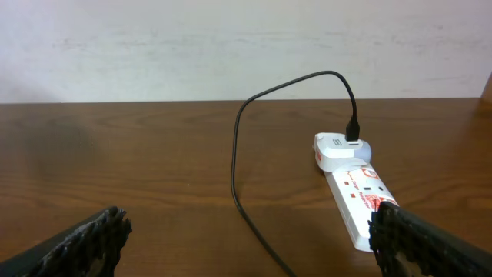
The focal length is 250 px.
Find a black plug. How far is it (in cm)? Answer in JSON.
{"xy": [352, 130], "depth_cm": 33.7}
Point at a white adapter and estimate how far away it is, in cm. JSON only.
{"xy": [342, 156], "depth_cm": 32.7}
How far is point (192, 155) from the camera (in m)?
0.42
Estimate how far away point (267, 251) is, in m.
0.26
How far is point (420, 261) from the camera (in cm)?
7.0
